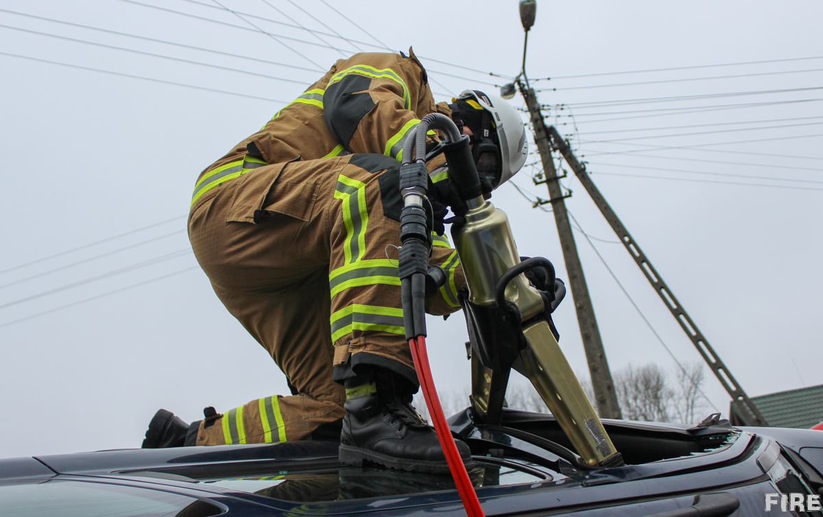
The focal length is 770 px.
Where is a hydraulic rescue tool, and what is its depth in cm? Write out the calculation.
Pixel: (488, 304)
Opposite edges: (412, 136), (593, 466)
Size in pixels = sqrt((593 - 412)^2 + (466 - 136)^2) = 376 px
True size: about 79.3 cm
Distance = focal length * true size / size in pixels = 770 * 79.3 / 376 = 162.4 cm
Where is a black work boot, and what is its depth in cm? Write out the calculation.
Pixel: (391, 435)
Opposite edges: (346, 415), (472, 467)
Size in pixels = sqrt((472 - 346)^2 + (467 - 415)^2) = 136 px
True size: about 29.0 cm
Distance = focal length * true size / size in pixels = 770 * 29.0 / 136 = 164.2 cm
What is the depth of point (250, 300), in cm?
232.3
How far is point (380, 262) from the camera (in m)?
1.77
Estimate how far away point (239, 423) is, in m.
2.24
